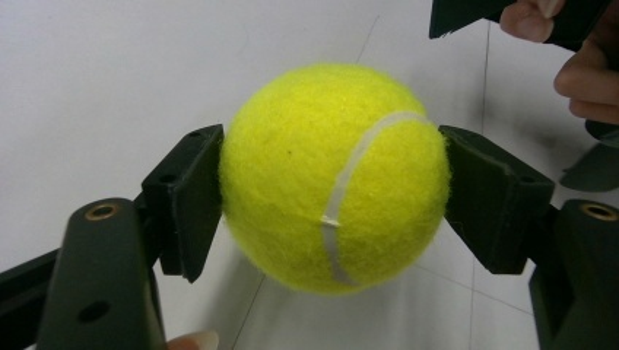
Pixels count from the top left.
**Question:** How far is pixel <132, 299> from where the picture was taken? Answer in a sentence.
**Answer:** The range from the camera to pixel <132, 299> is 4.8 cm.

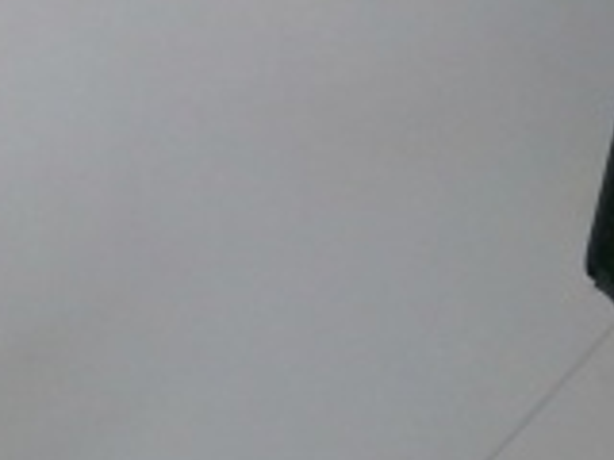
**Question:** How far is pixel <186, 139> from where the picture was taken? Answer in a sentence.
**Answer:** The range from the camera to pixel <186, 139> is 34.6 cm.

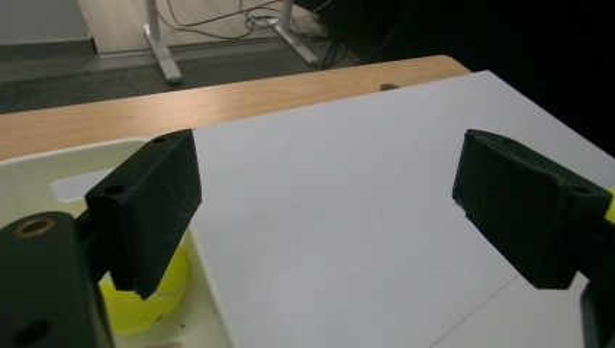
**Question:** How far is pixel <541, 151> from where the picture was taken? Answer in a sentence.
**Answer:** The range from the camera to pixel <541, 151> is 48.8 cm.

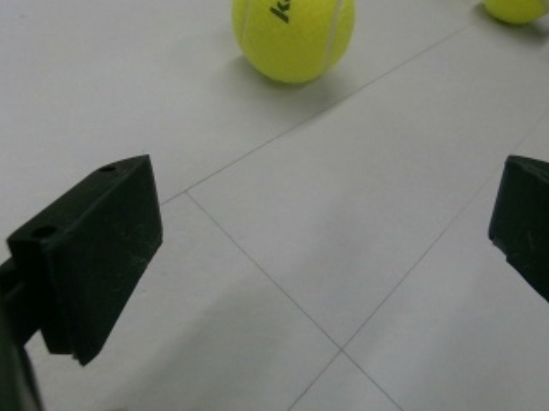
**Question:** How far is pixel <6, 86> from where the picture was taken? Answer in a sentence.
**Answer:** The range from the camera to pixel <6, 86> is 18.1 cm.

